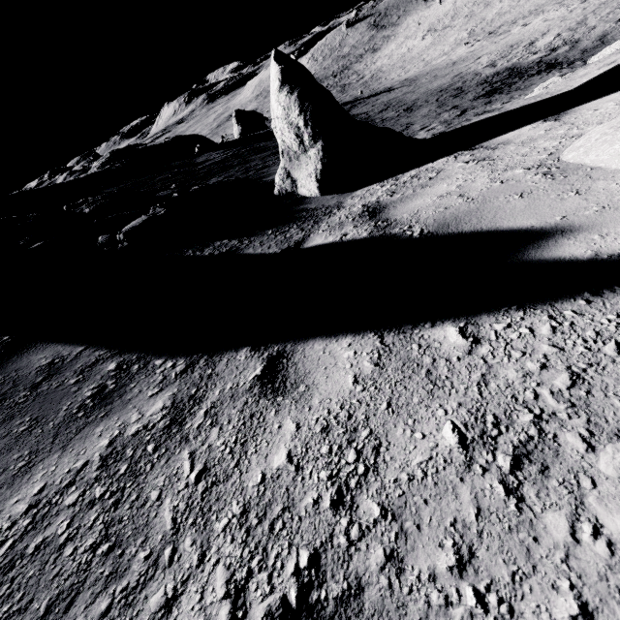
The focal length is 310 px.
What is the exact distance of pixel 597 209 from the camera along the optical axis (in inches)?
79.5

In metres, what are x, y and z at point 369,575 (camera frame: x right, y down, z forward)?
(0.18, 0.81, 0.95)

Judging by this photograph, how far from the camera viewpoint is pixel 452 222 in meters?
2.66

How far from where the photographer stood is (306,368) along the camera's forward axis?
1.84 m

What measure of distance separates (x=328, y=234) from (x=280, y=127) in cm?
355

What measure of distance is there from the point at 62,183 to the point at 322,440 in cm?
2250

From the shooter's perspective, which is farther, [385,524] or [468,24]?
[468,24]

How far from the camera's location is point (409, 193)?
3.99m

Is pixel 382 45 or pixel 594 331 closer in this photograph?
pixel 594 331

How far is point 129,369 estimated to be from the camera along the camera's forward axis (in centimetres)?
253

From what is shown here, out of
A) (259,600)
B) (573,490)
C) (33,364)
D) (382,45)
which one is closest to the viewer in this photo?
(573,490)

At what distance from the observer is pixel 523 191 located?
2625 millimetres

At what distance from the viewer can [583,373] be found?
1198 millimetres

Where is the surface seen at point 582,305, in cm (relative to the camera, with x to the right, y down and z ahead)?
(128, -2, 146)

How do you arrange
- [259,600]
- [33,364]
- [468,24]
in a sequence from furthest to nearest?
[468,24] > [33,364] > [259,600]

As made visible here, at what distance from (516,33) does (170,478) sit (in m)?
37.8

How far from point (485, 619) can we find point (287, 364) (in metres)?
1.37

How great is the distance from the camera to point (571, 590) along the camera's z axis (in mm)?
775

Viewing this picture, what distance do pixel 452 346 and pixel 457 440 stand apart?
1.69 feet

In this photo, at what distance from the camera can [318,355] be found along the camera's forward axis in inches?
74.7

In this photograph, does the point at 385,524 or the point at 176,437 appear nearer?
the point at 385,524

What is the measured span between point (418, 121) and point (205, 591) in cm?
1486

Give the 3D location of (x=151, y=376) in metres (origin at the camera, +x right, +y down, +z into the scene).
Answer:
(-1.22, 0.51, 2.39)
